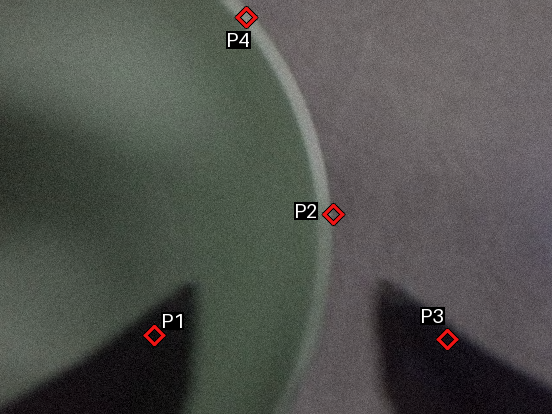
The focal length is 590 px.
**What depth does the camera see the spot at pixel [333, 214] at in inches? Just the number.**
9.9

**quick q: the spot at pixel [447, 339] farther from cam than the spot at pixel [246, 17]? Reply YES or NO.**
NO.

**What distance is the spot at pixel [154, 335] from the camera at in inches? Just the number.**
4.1

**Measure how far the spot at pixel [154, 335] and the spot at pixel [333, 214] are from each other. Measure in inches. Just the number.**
6.0

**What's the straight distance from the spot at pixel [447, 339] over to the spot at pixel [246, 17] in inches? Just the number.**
3.5

